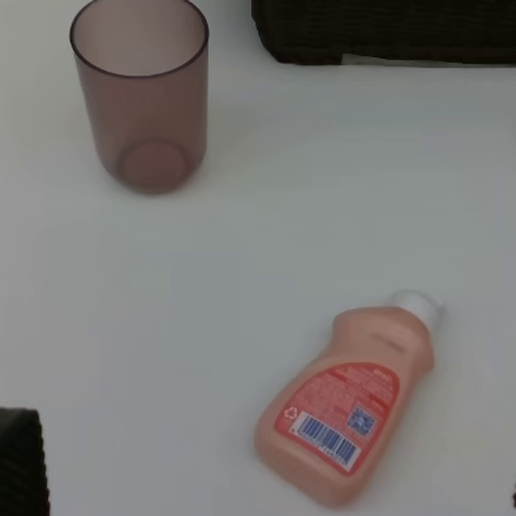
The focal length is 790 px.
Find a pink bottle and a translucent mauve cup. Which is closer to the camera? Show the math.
Pink bottle: pixel (325, 433), depth ≈ 35.4 cm
Translucent mauve cup: pixel (140, 39), depth ≈ 43.7 cm
Depths: 35.4 < 43.7
Closer: pink bottle
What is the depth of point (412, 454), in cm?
38.2
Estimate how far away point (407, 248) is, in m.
0.452
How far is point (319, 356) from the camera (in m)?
0.385
